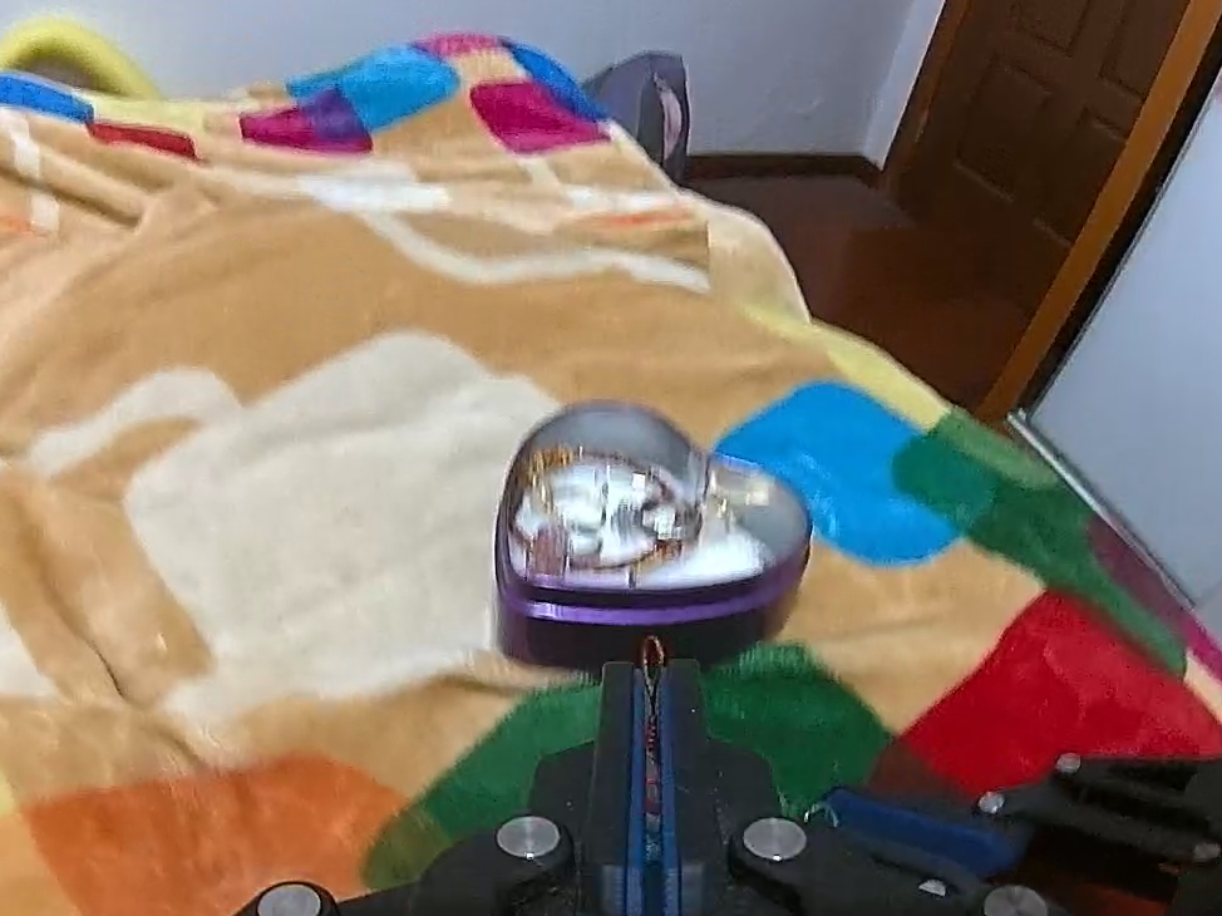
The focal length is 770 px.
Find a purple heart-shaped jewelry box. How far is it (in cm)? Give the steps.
Location: (629, 535)
Edges: (496, 535), (811, 535)
Apparent size = 811 − 496 = 315 px
Physical size ≈ 9.5 cm
Depth = focal length × physical size / apparent size = 770 × 9.5 / 315 = 23.2 cm
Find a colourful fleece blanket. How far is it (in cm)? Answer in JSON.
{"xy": [148, 415], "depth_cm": 25.3}
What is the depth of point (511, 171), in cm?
61.5
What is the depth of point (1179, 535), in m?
1.055
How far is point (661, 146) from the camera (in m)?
1.369
